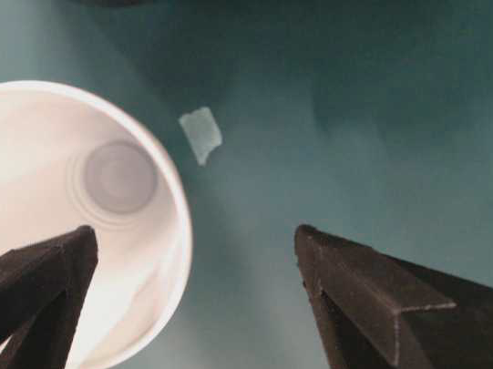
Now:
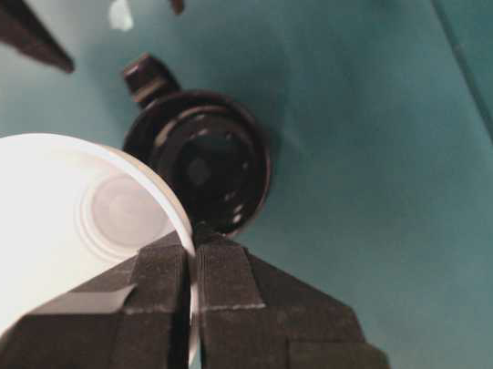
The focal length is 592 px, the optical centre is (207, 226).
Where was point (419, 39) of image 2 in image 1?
out of view
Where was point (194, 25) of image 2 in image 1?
out of view
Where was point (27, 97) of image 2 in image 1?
out of view
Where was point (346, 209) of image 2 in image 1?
out of view
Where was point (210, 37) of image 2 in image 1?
out of view
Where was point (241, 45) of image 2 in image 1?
out of view
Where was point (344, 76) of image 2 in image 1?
out of view
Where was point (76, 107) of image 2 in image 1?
out of view
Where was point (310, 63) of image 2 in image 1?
out of view
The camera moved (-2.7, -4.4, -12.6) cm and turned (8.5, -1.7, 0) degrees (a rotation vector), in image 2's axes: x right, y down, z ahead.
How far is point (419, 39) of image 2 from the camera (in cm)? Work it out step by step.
Match in image 1: out of view, so can't triangulate
Depth ≈ 31.5 cm
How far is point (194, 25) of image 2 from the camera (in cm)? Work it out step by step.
Match in image 1: out of view, so can't triangulate
Depth ≈ 33.2 cm
